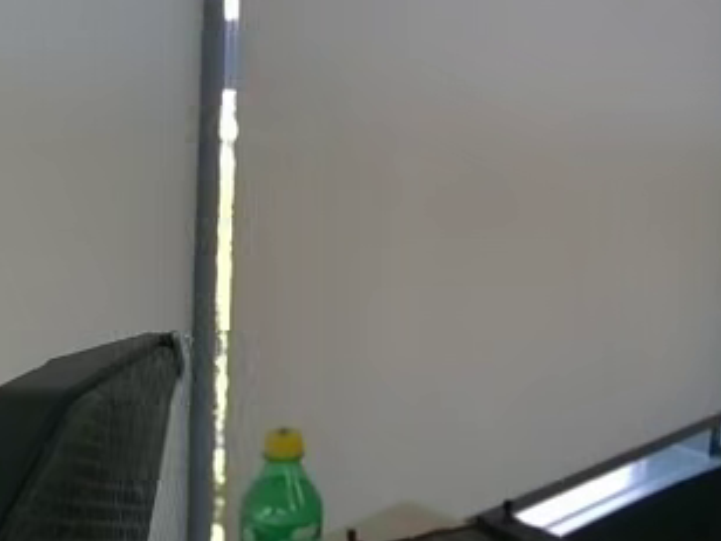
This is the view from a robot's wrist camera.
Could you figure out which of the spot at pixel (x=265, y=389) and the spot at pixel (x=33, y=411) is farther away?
The spot at pixel (x=265, y=389)
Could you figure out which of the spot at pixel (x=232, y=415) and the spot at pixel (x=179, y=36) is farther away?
The spot at pixel (x=232, y=415)
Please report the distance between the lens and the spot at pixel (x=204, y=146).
Roughly 0.919 m
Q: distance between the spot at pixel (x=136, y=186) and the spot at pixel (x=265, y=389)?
Roughly 0.286 m
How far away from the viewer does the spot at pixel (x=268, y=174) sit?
Roughly 0.983 m
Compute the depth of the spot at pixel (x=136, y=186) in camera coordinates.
Roughly 0.873 m
